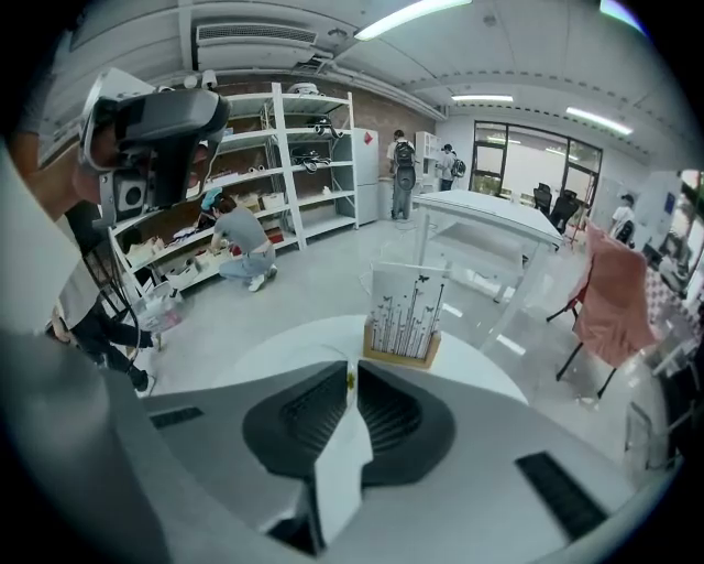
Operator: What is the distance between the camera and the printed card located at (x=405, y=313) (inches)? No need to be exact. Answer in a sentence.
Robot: The z-distance from the camera to the printed card located at (x=405, y=313) is 8 inches.
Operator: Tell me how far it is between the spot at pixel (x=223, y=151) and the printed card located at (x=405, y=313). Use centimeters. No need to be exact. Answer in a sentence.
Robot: The distance separating the spot at pixel (x=223, y=151) and the printed card located at (x=405, y=313) is roughly 247 centimeters.
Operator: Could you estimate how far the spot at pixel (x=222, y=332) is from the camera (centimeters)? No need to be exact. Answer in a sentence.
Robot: The estimated depth of the spot at pixel (x=222, y=332) from the camera is 106 centimeters.
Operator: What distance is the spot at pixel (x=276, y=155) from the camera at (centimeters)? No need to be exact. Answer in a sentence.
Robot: Seen from the camera, the spot at pixel (x=276, y=155) lies at a depth of 173 centimeters.
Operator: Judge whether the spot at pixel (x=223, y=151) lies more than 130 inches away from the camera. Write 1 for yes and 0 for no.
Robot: 0
